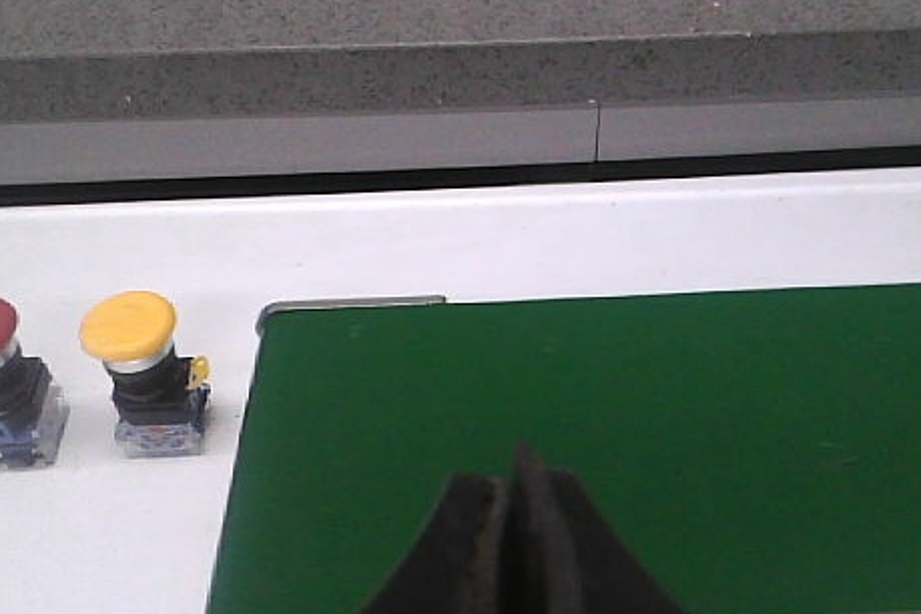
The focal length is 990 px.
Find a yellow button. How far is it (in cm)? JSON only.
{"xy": [129, 326], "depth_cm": 40.2}
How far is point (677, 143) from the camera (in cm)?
58.0
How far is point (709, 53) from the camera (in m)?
0.527
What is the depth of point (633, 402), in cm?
37.8
